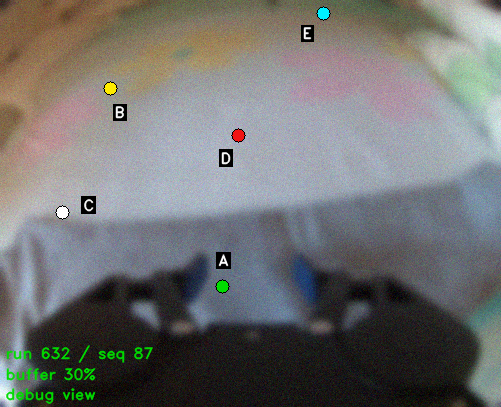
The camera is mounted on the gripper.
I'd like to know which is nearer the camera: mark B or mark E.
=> Mark B
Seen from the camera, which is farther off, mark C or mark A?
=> Mark C
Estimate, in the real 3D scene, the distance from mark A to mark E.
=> Approximately 727 millimeters
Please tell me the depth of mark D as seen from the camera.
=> Approximately 253 millimeters
